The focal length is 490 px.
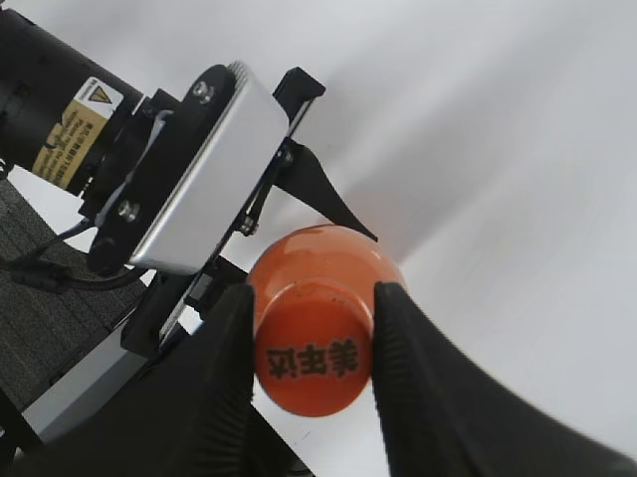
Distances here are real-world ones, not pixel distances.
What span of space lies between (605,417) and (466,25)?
0.946ft

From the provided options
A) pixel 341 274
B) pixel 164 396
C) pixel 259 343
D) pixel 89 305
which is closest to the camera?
pixel 164 396

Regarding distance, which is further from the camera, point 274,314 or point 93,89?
point 93,89

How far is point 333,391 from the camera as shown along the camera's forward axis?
114 millimetres

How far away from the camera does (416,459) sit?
7.7 centimetres

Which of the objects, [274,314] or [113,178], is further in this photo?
[113,178]

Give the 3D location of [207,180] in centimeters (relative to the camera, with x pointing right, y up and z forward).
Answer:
(-3.6, 1.2, 15.4)

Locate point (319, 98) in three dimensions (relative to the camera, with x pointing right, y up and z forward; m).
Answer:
(-0.001, 0.089, 0.359)

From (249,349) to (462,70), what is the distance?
11.84 inches

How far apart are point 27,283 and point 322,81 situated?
0.752 ft

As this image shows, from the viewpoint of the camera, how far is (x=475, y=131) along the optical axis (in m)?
0.35

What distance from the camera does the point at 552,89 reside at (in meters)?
0.34

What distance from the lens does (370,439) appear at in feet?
1.16

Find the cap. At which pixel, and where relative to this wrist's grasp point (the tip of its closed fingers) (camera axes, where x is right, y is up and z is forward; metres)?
(314, 371), offset (0.000, -0.010, -0.007)

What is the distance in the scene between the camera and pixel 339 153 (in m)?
0.36

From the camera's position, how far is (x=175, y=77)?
1.214 ft

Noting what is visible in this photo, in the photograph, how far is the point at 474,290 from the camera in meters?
0.35

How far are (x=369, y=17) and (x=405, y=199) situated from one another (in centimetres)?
13.4
